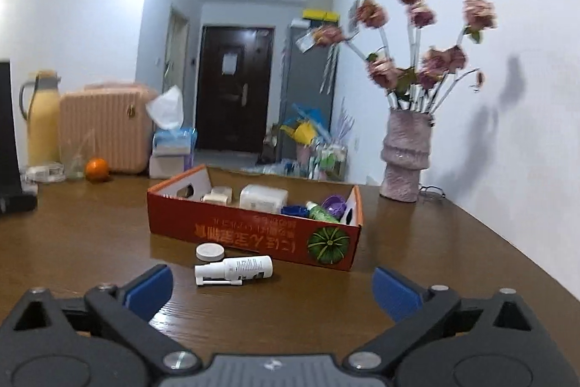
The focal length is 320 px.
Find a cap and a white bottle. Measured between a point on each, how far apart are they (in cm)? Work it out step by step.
Cap: at (209, 252), depth ≈ 43.1 cm
White bottle: at (235, 270), depth ≈ 37.4 cm
Offset across the image ≈ 4.4 cm
Depth offset = 43.1 - 37.4 = 5.7 cm
Total distance = √(offset across the image² + depth offset²) = √(4.4² + 5.7²) = 7.2 cm
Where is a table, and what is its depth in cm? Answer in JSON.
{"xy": [61, 248], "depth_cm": 39.9}
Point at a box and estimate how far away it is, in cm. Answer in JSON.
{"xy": [256, 233], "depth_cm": 44.2}
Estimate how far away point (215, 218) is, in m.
0.450
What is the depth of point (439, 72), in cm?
59.4
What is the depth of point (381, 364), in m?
0.056
